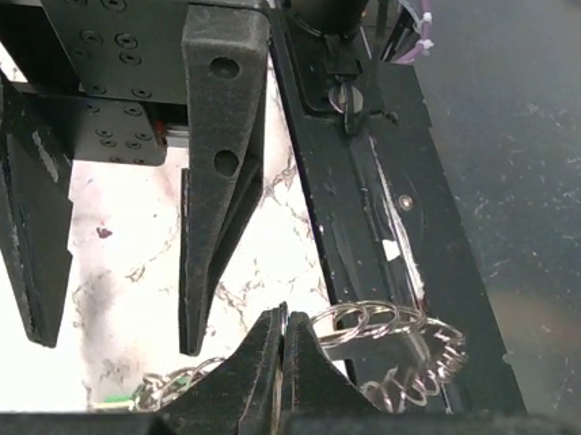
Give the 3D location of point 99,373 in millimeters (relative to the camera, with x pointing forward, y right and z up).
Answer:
(300, -108, -89)

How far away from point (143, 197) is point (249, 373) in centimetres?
27.7

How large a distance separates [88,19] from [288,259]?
237 mm

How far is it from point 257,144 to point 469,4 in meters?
0.447

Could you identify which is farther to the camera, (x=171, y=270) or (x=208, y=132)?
(x=171, y=270)

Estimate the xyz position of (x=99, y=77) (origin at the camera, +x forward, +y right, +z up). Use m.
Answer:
(0.175, -0.061, 0.044)

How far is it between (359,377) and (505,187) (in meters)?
0.223

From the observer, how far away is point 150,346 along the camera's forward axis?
314 mm

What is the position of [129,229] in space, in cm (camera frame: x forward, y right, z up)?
(34.3, -10.2, -0.8)

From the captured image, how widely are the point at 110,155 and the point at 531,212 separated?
361 millimetres

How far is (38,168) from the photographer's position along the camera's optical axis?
0.614 feet

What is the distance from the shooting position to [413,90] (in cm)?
47.0

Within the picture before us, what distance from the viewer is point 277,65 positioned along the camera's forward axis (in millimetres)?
440

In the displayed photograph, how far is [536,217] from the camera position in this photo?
44.9cm

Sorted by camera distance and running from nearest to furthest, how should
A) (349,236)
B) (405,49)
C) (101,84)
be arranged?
(101,84) → (349,236) → (405,49)

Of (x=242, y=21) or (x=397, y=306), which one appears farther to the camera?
(x=397, y=306)

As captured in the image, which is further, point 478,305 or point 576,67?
point 576,67

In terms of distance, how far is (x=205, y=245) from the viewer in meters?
0.179

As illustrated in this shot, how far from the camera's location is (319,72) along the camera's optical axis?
439mm

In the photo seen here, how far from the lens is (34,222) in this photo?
0.186 m

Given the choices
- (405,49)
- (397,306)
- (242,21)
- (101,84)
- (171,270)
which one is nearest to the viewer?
(242,21)

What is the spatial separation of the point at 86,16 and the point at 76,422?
0.462 ft

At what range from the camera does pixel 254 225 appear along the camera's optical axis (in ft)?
1.214
